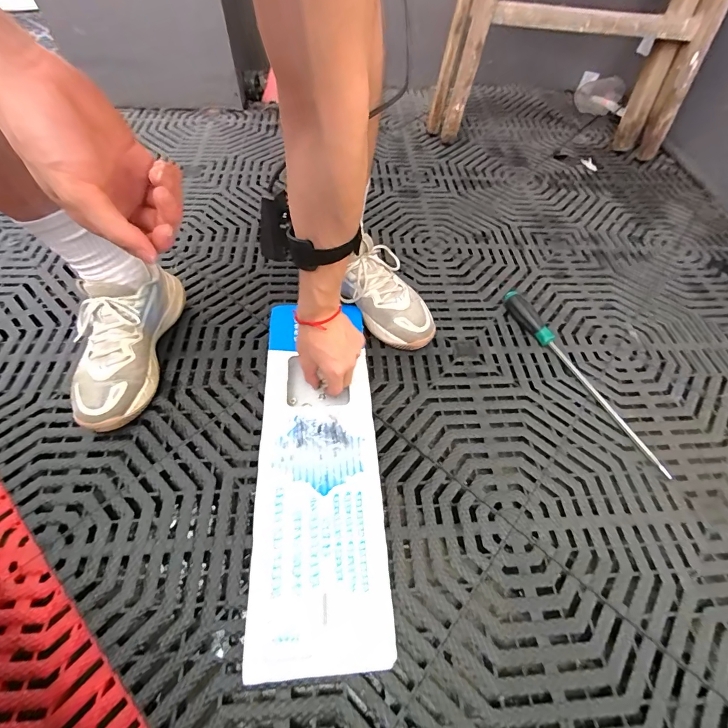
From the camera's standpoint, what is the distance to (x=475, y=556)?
17.35 inches

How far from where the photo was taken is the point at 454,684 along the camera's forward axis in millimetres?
372

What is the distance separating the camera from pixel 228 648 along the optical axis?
37.6cm

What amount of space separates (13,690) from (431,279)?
2.495 ft

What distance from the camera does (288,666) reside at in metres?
0.35

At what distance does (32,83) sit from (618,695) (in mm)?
696

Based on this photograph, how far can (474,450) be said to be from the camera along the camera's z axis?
52.0 cm

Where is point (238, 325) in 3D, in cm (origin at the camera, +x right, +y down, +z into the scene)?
(-21.4, -6.6, 62.5)

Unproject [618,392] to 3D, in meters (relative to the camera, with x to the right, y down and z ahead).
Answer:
(0.403, 0.045, 0.580)

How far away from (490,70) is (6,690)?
5.509ft

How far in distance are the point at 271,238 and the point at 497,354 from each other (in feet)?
1.34

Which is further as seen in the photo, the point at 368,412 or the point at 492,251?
the point at 492,251

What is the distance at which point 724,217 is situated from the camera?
836 millimetres

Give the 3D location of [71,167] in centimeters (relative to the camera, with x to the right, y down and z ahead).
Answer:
(-18.0, -12.1, 22.4)

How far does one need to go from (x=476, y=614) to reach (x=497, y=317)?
461mm

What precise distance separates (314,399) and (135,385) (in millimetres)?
244

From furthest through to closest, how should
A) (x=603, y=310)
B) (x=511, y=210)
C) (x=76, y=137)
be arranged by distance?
(x=511, y=210) > (x=603, y=310) > (x=76, y=137)

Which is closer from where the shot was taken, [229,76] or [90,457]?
[90,457]

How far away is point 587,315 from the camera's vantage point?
0.67 meters

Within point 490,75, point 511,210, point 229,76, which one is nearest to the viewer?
point 511,210

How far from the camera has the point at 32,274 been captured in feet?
2.15

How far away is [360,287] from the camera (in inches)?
22.90

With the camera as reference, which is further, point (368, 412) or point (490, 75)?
point (490, 75)
